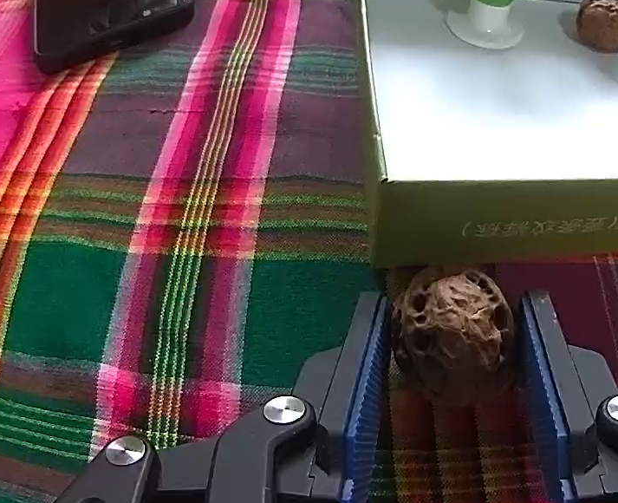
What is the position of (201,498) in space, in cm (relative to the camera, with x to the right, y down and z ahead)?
(-1.8, 3.7, 7.4)

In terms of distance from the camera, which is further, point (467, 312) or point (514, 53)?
point (514, 53)

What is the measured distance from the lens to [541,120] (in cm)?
17.0

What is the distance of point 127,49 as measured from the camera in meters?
0.203

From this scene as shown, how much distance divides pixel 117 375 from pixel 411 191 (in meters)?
0.089

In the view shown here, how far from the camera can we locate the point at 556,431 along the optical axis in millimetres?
72

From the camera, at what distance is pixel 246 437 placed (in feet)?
0.264

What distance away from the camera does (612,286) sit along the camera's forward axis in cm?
13.6

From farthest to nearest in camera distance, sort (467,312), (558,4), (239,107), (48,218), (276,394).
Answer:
(558,4), (239,107), (48,218), (276,394), (467,312)

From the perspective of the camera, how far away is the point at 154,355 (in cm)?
13.6

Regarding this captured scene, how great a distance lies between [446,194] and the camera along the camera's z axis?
11.5cm

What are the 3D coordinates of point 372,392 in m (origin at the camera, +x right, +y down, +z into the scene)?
(0.011, 0.026, 0.097)

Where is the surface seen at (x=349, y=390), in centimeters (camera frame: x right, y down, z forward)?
(0.6, 2.4, 9.0)

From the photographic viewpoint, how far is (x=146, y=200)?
162 mm

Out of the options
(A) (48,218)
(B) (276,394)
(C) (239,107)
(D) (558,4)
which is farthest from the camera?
(D) (558,4)

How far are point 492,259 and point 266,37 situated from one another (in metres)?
0.129

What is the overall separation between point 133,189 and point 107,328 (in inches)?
1.83

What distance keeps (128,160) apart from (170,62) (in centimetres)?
4.9

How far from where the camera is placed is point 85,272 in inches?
5.87

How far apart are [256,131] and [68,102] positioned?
80mm

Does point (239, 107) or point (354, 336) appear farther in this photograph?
point (239, 107)

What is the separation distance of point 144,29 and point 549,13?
7.10 inches
